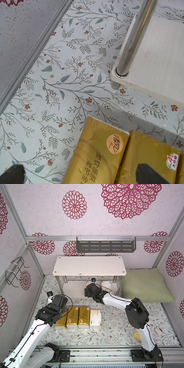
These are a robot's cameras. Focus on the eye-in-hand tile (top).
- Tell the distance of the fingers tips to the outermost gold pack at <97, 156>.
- 12.3 centimeters
